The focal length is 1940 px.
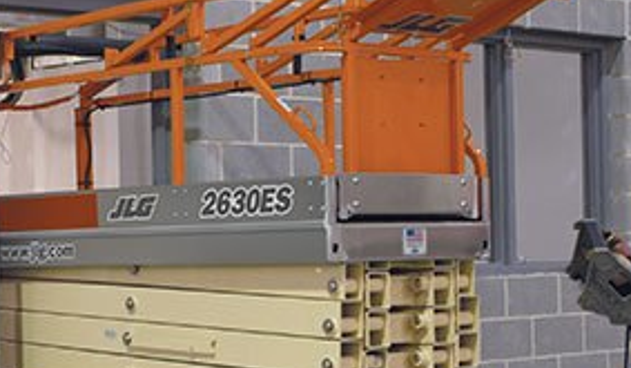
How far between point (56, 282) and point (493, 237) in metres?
3.52

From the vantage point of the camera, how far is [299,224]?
6.94m

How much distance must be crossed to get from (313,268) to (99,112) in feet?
9.99

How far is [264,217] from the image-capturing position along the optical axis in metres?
7.07

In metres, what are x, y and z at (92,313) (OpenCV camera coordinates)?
(-0.91, 0.53, 7.87)

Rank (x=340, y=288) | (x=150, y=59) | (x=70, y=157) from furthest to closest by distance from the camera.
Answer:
(x=70, y=157) → (x=150, y=59) → (x=340, y=288)

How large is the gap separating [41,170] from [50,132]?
0.31m

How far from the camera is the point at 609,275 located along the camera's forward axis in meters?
7.71

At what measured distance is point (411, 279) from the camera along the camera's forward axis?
7204 mm

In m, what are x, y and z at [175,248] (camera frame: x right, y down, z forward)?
(-0.54, 0.25, 7.43)

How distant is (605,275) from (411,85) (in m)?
1.13

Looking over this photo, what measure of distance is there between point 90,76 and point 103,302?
3.23 feet

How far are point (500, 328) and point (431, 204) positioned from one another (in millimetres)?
3391

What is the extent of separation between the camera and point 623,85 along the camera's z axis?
453 inches

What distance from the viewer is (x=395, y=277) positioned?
7.17 meters

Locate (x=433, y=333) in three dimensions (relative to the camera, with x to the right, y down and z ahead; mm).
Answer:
(442, 559, 7253)

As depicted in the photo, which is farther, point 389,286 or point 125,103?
point 125,103

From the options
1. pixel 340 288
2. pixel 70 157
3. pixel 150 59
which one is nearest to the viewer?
pixel 340 288

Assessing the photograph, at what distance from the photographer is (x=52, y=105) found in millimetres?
8990

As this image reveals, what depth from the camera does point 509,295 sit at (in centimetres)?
1062

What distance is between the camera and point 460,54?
757 cm

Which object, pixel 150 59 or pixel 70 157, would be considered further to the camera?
pixel 70 157
